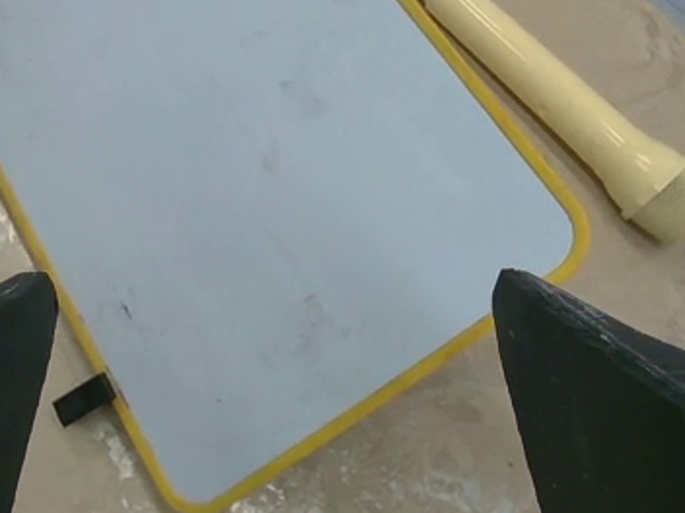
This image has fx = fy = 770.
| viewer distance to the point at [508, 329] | 14.2 centimetres |
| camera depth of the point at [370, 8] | 31.3 centimetres |
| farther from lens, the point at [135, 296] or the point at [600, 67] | the point at [600, 67] |
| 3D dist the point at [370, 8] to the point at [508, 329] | 20.7 centimetres |
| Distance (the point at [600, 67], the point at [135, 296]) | 35.7 centimetres |
